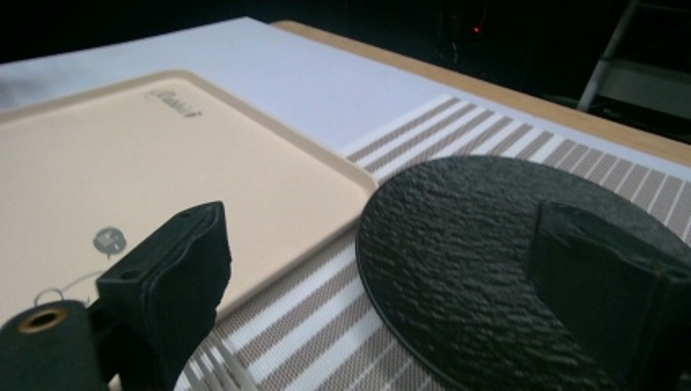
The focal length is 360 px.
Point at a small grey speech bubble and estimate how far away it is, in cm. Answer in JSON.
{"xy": [108, 240], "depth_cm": 25.3}
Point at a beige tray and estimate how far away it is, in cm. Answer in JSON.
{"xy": [147, 147], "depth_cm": 34.8}
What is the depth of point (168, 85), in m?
0.464
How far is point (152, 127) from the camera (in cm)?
37.8
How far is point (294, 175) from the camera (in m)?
0.316
